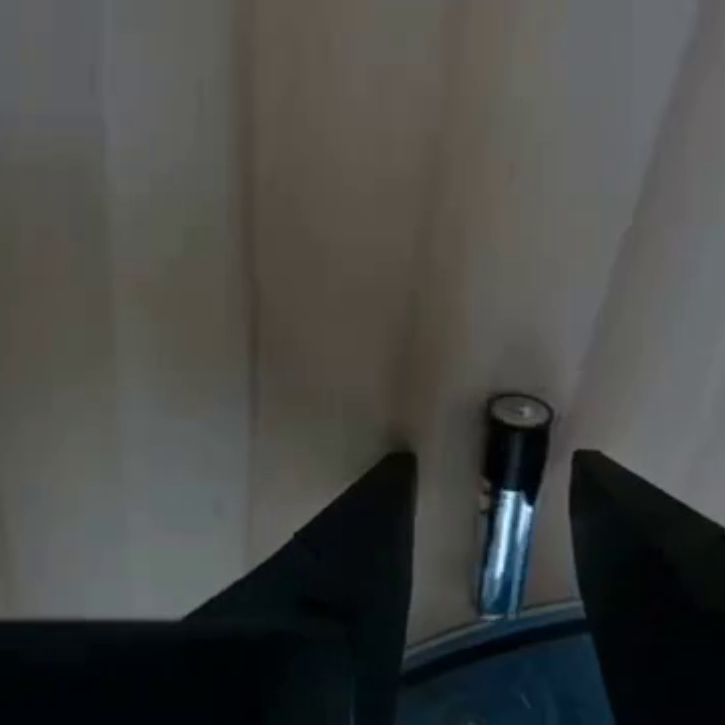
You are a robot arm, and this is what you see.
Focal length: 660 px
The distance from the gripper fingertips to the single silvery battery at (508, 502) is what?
0.7cm
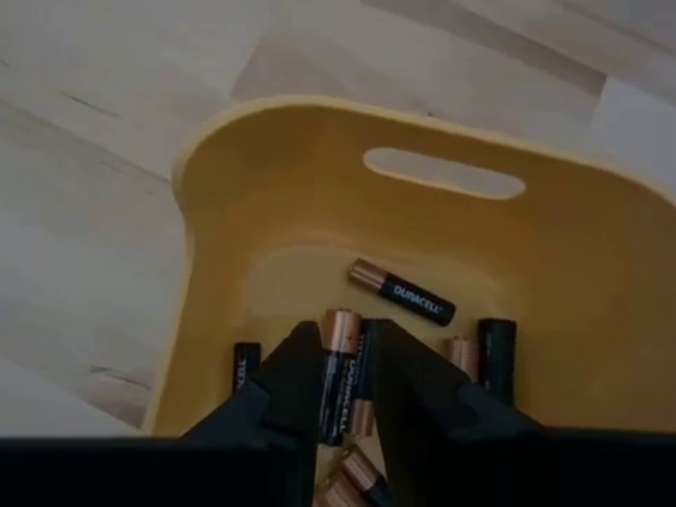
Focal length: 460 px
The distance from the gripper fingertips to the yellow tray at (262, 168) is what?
6.0cm
